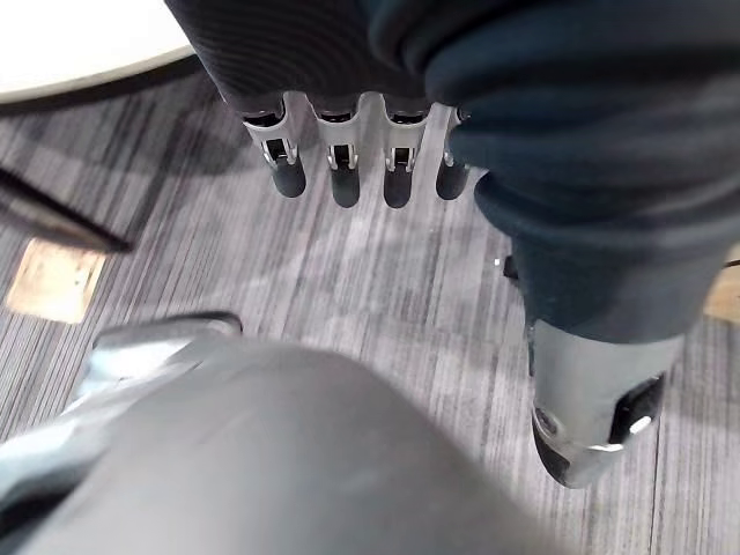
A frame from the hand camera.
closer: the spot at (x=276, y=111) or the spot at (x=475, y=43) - The spot at (x=475, y=43)
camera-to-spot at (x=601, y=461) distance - 0.121 metres
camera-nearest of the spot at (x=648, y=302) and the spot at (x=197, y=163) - The spot at (x=648, y=302)
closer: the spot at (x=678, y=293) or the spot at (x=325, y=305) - The spot at (x=678, y=293)
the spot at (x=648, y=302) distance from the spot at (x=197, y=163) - 0.667 metres
